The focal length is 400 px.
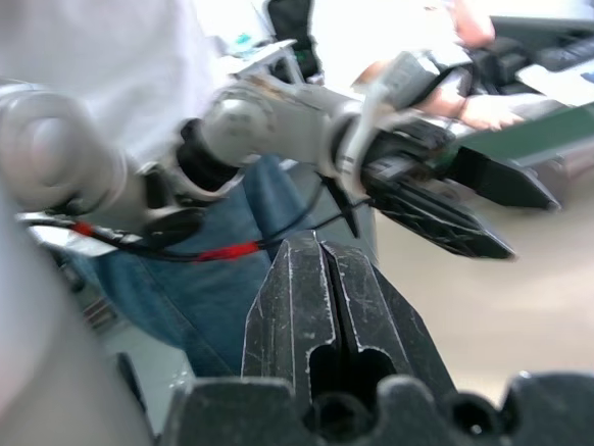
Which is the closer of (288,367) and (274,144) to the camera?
(288,367)

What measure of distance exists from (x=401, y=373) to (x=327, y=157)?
0.899ft

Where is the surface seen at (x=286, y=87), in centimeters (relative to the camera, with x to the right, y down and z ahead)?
(-0.8, -10.9, 32.4)

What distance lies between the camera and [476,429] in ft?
0.17

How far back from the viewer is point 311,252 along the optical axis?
81 millimetres

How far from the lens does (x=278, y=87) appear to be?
322 mm

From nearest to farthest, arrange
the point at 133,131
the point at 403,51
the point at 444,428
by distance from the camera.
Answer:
the point at 444,428
the point at 403,51
the point at 133,131

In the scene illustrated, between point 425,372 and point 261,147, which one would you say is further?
point 261,147

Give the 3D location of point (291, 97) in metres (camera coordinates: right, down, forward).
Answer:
(-0.004, -0.098, 0.317)

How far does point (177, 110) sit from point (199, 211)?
0.14 metres

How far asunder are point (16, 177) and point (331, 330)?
264 mm

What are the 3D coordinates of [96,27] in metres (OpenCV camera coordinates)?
(-0.196, -0.192, 0.390)

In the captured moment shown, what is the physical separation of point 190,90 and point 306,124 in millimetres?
212

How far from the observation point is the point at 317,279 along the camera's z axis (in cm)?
7.3

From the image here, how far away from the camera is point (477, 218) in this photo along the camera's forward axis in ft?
0.74

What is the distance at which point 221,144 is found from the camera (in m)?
0.33

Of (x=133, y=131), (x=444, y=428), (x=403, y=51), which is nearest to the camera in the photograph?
(x=444, y=428)

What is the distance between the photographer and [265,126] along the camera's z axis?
0.32 meters

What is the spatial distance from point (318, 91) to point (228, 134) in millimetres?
80

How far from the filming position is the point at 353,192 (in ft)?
0.95

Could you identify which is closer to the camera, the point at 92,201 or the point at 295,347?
the point at 295,347

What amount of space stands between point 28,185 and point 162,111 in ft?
0.68

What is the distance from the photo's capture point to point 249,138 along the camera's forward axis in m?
0.33
